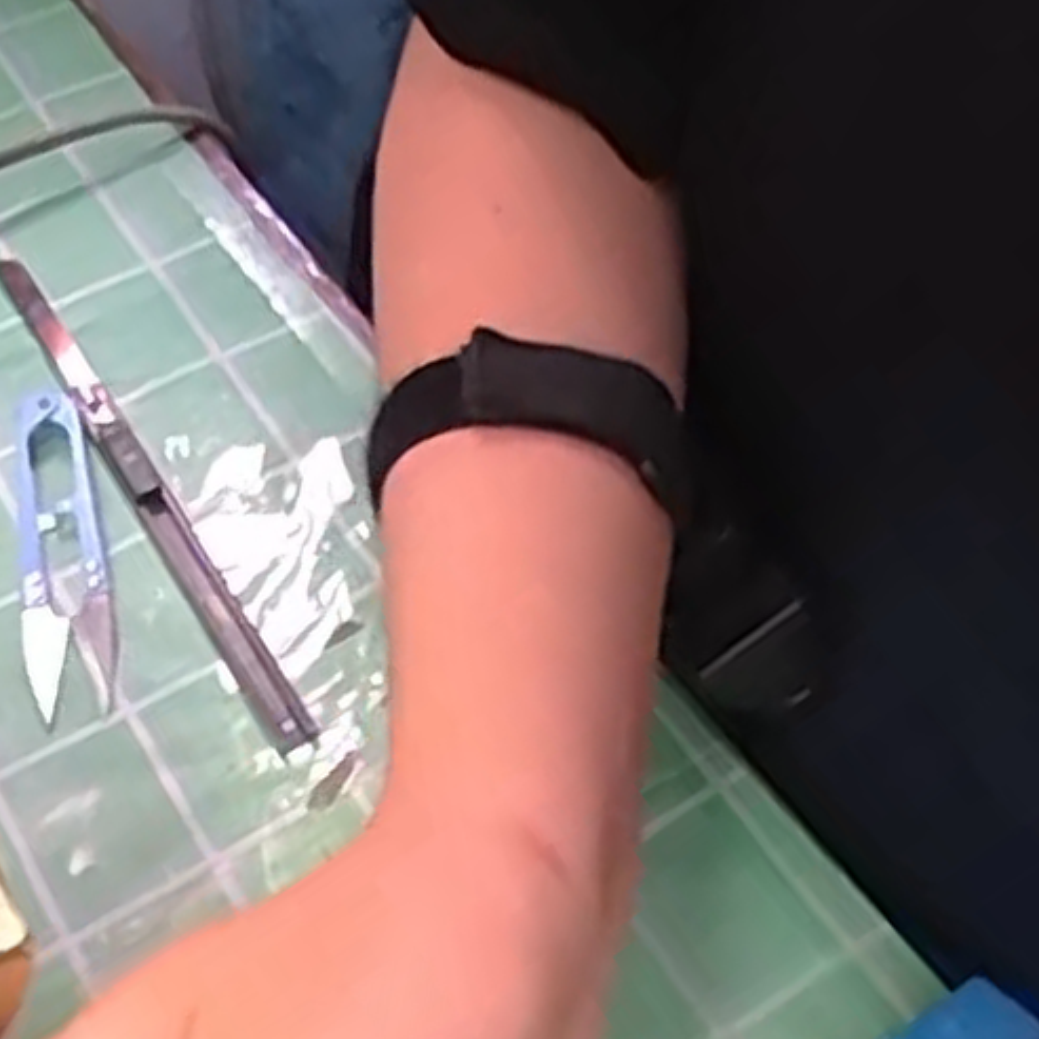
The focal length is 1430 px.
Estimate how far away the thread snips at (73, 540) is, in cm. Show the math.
Endpoints: (25, 399), (55, 723)
Real size ≈ 8.9 cm
Size in pixels = √((55 - 25)² + (723 - 399)²) = 325 px
Depth = focal length · real size / size in pixels = 1430 · 8.9 / 325 = 39.2 cm
